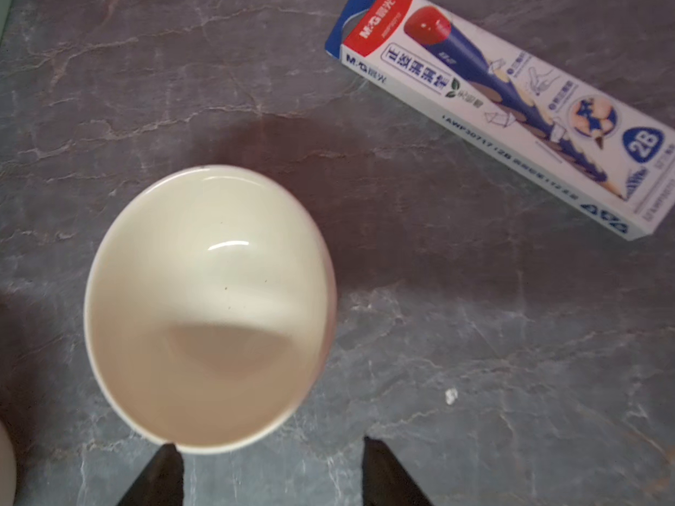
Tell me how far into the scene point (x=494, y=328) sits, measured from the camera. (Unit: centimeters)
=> 21 centimeters
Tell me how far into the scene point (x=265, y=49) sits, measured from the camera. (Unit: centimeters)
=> 24 centimeters
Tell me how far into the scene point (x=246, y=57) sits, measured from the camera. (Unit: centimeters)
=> 24 centimeters
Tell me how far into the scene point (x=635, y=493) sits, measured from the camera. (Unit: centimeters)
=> 19 centimeters
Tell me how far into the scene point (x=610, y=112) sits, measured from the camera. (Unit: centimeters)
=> 21 centimeters
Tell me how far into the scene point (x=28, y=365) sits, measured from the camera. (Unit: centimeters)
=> 20 centimeters
